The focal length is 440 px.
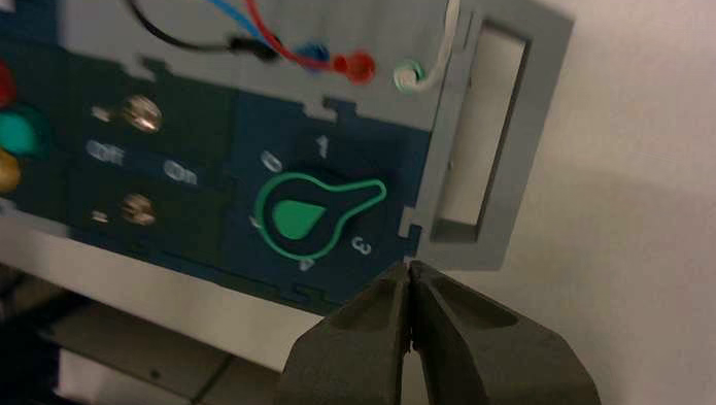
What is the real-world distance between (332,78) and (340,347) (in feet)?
0.498

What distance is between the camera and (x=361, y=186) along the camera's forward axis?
0.645 feet

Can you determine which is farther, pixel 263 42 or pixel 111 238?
pixel 111 238

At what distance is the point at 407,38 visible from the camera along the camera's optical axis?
19.3cm

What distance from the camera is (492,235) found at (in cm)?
20.5

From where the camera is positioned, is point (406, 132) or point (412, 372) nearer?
point (406, 132)

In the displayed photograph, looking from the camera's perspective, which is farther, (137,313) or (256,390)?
(256,390)

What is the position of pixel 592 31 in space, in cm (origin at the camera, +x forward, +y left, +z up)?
(24.7, -13.8, 10.1)

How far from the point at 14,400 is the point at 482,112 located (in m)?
0.488

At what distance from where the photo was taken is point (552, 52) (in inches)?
7.06

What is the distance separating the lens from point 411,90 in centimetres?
19.8

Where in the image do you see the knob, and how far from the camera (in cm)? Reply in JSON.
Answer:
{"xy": [305, 216], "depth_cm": 20.5}

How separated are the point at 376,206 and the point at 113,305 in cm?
29.8

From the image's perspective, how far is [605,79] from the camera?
0.826 ft

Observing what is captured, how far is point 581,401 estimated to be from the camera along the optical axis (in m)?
0.068

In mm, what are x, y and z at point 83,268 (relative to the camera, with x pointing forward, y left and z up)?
(392, 235, -57)

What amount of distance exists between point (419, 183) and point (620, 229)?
0.509 ft

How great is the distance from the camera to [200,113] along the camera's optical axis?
229mm
